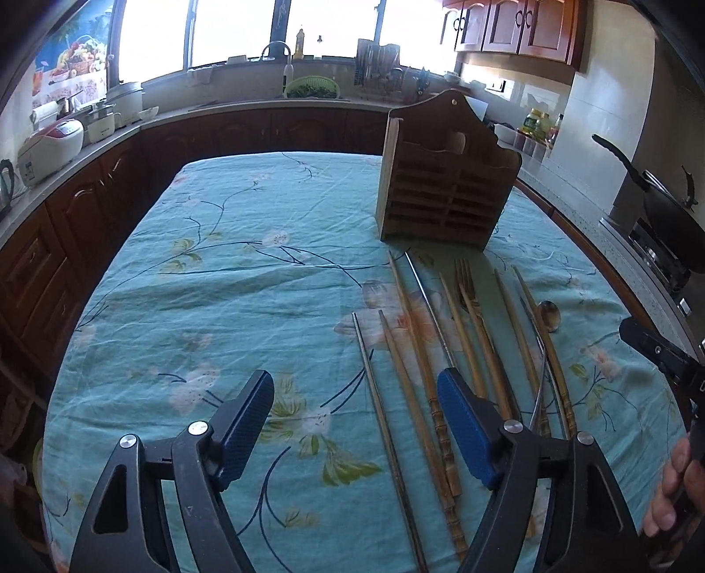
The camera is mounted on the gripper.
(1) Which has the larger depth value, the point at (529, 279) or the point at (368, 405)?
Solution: the point at (529, 279)
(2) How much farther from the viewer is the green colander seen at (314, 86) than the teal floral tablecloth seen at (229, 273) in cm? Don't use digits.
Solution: eighty-eight centimetres
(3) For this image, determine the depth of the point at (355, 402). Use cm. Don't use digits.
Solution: seventeen centimetres
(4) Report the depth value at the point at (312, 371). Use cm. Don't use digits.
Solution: eighteen centimetres
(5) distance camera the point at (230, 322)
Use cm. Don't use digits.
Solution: twenty centimetres
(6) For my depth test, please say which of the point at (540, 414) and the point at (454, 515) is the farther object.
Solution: the point at (540, 414)
